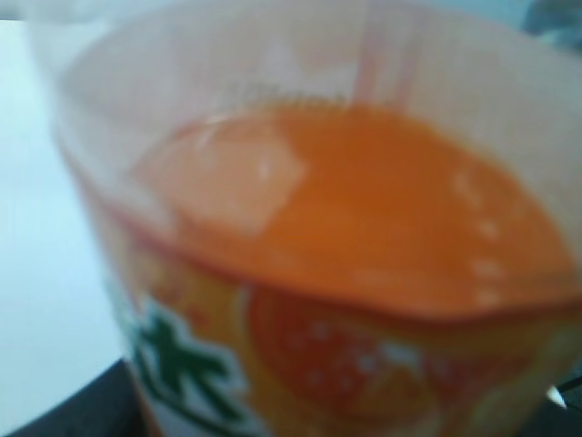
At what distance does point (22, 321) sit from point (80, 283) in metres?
0.028

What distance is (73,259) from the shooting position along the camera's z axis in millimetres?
229

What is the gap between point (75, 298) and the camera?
0.210 m

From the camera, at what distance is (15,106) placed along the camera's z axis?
0.350 metres

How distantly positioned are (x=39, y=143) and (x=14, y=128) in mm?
30

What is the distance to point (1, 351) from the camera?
18.6 cm

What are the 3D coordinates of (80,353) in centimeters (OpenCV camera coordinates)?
(-8.8, 6.2, 18.8)

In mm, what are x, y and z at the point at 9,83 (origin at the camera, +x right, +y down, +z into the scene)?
(-237, -101, 381)

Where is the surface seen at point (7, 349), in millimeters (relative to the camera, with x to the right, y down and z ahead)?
(-117, 60, 187)

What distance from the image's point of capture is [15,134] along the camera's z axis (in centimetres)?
31.9

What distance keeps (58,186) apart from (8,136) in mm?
77

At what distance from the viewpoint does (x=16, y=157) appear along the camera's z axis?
0.296 metres

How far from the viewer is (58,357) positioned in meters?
0.186

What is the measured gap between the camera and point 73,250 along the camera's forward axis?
0.766ft

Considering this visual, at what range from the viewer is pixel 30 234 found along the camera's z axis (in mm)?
241

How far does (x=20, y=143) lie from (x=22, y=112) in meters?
0.048
